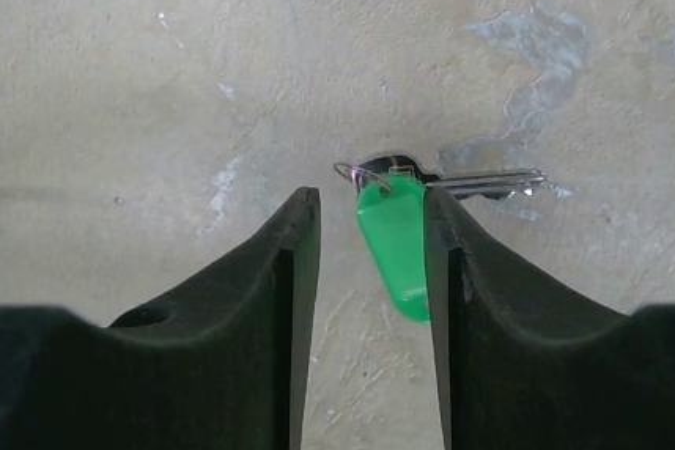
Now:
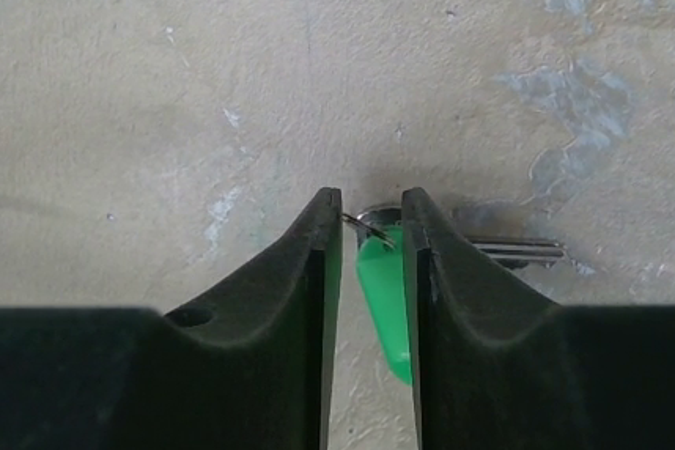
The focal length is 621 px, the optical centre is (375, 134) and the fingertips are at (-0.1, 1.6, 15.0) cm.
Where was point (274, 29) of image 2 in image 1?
[260, 3]
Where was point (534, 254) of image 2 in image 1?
[516, 183]
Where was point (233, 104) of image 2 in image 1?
[228, 78]
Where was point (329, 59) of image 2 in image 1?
[314, 26]
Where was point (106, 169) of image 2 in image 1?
[110, 154]
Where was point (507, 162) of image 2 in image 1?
[483, 102]
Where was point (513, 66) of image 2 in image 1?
[480, 15]
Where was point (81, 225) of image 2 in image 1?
[89, 212]
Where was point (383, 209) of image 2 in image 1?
[377, 158]
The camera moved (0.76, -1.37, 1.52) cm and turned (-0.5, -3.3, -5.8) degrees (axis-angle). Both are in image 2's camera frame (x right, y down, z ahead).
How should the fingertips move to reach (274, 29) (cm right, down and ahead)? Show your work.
Match in image 1: (260, 3)
Lens distortion: small
Corrected for the turn = (260, 3) rotated by (0.5, 3.3, 5.8) degrees = (310, -11)
Parallax in y = -11 - 29 = -40 px
Pixels from centre = -11 - 134 = -145 px
Depth = (focal length × move down - pixels from centre × move ahead) / parallax = (621 × (-1.37) - (-145) × 1.52) / (-40) = (-850.77 - (-220.4)) / (-40) = -630.37 / (-40) = 15.8 cm
Right of the camera = (x - centre x) × depth / focal length = (274 - 375) × 15.8 / 621 = -2.6 cm
Down from the camera = (y - centre y) × depth / focal length = (29 - 134) × 15.8 / 621 = -2.7 cm
Offset = (right, down, depth) - fingertips = (-2.6, -2.7, 15.8) - (-0.1, 1.6, 15.0) = (-2.5, -4.3, 0.8) cm
Is that point where the fingertips would close? no
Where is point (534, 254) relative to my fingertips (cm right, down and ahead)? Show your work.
Match in image 1: (516, 183)
Lens distortion: small
Corrected for the turn = (516, 183) rotated by (0.5, 3.3, 5.8) degrees = (548, 194)
Parallax in y = 194 - 254 = -60 px
Pixels from centre = 194 - 134 = 60 px
Depth = (focal length × move down - pixels from centre × move ahead) / parallax = (621 × (-1.37) - 60 × 1.52) / (-60) = (-850.77 - 91.2) / (-60) = -941.97 / (-60) = 15.7 cm
Right of the camera = (x - centre x) × depth / focal length = (534 - 375) × 15.7 / 621 = 4.0 cm
Down from the camera = (y - centre y) × depth / focal length = (254 - 134) × 15.7 / 621 = 3.0 cm
Offset = (right, down, depth) - fingertips = (4.0, 3.0, 15.7) - (-0.1, 1.6, 15.0) = (4.1, 1.4, 0.7) cm
Is that point where the fingertips would close? maybe
